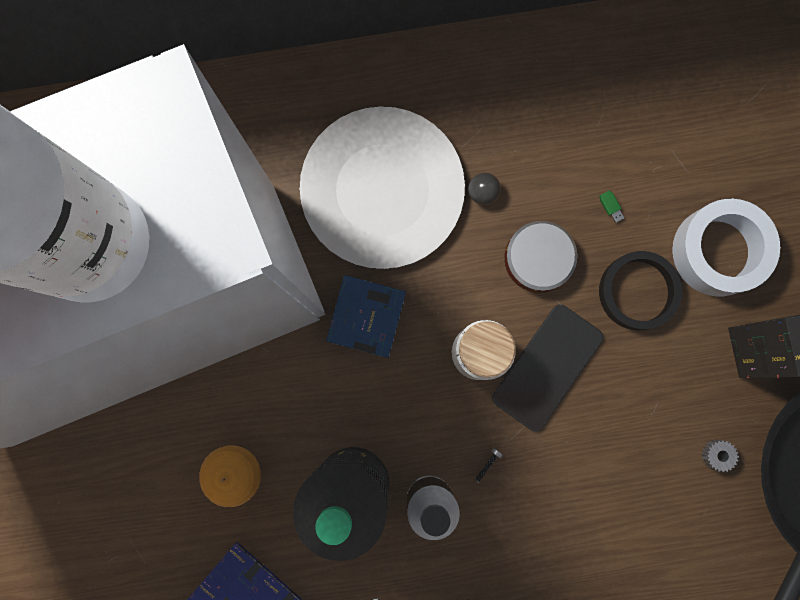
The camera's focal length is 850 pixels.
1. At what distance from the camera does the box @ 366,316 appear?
101.7 centimetres from the camera.
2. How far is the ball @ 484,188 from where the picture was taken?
Roughly 102.0 centimetres from the viewpoint.
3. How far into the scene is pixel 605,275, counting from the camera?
102.8 centimetres.
